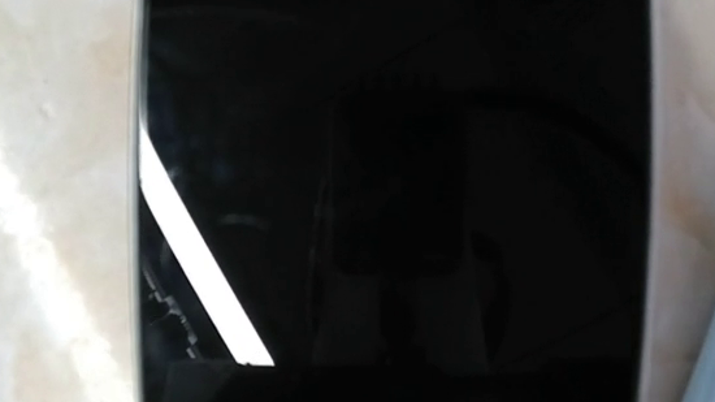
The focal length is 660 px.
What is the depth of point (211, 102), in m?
0.083
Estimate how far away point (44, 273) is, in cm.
12.9
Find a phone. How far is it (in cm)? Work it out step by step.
Pixel: (397, 70)
Endpoints: (138, 178), (649, 178)
Span in the image = 649 - 138 = 511 px
Actual span ≈ 6.7 cm
Distance from the camera = focal length * actual span / span in the image = 660 * 6.7 / 511 = 8.7 cm
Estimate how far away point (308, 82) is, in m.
0.082
